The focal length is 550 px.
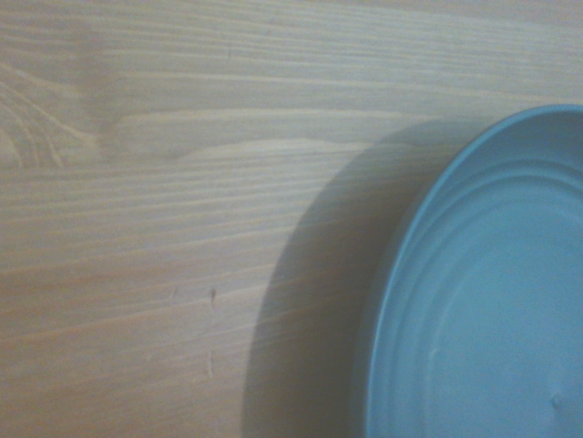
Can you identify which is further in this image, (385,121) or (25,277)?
(385,121)

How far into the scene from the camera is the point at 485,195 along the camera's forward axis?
18.4cm

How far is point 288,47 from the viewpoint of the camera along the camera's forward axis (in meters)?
0.17

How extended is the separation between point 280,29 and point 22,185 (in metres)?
0.09

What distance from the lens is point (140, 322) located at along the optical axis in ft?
0.45

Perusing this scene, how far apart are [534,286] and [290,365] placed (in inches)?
3.78

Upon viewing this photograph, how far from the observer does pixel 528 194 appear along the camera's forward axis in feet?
0.64

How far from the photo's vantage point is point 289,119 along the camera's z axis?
0.16m

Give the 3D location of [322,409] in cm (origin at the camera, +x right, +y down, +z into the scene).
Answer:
(0.9, 5.3, 15.9)

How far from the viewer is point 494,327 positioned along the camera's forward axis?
18.4cm

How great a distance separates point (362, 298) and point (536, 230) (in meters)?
0.07

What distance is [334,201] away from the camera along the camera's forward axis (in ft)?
0.55

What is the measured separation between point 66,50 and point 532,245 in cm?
16.1

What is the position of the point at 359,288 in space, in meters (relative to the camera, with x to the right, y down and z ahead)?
(0.022, 0.019, 0.169)

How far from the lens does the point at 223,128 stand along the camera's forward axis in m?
0.15

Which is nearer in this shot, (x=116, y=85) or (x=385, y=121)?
(x=116, y=85)

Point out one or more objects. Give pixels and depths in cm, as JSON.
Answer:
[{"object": "plate", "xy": [483, 301], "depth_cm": 18.3}]

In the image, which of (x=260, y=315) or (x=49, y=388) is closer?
(x=49, y=388)
